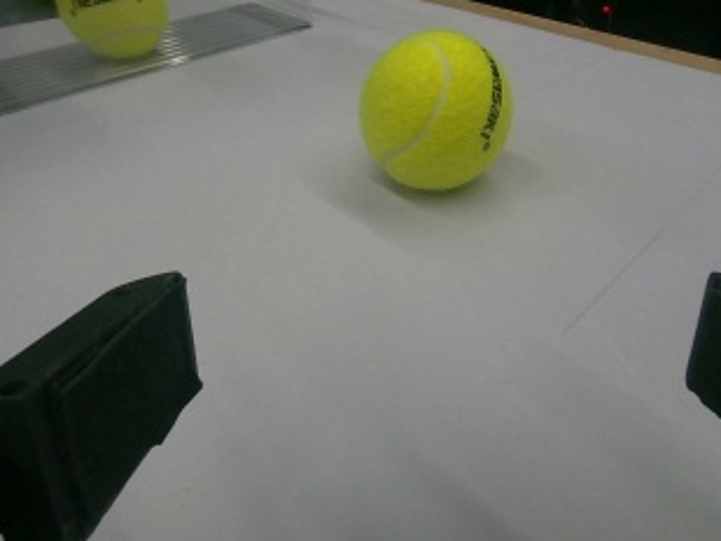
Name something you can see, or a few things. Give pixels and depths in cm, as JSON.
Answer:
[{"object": "tray", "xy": [194, 43], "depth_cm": 38.7}]

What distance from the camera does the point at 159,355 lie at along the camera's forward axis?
0.08 meters

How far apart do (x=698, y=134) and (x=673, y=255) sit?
0.12 metres

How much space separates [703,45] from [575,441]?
159.5 cm

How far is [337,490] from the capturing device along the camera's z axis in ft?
0.43

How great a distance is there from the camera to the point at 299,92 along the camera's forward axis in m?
0.33

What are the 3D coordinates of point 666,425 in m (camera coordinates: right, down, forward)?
(0.089, 0.045, 0.140)

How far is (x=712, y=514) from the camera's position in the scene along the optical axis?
0.396 ft

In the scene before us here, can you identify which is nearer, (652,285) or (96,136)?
(652,285)

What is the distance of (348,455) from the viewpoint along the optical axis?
139mm

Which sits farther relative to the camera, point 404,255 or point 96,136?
point 96,136

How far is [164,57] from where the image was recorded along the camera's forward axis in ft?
1.21

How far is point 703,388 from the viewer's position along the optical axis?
83mm

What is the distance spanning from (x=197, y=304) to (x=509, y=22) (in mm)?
379

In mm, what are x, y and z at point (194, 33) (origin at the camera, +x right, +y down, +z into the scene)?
(-123, -177, 389)

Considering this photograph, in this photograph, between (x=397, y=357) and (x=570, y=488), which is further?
(x=397, y=357)

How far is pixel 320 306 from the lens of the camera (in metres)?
0.18

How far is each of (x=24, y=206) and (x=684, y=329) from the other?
27.5 centimetres
